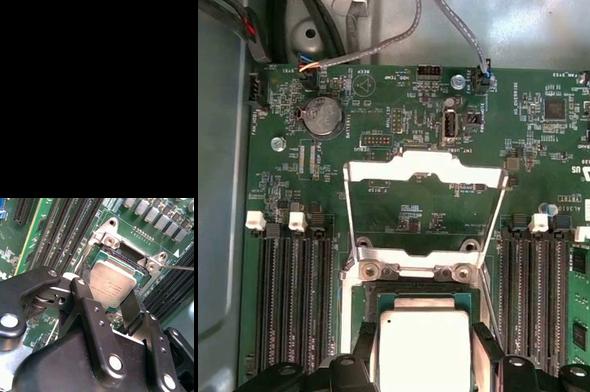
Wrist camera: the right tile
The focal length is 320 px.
the surface at (311, 175) to the surface at (371, 108) straight line:
4.8 centimeters
the surface at (266, 186) to the cpu cover at (427, 166) straight line:
9.6 centimeters
the surface at (208, 26) to the surface at (538, 301) straight line:
20.0 centimeters
the surface at (398, 52) to the surface at (584, 14) straight line:
11.2 centimeters
viewer distance to the cpu cover at (427, 166):
11.9 centimeters
depth excess of the surface at (398, 52) over the surface at (538, 301):
2.9 centimeters
the surface at (266, 186) z-depth:
17.3 centimeters
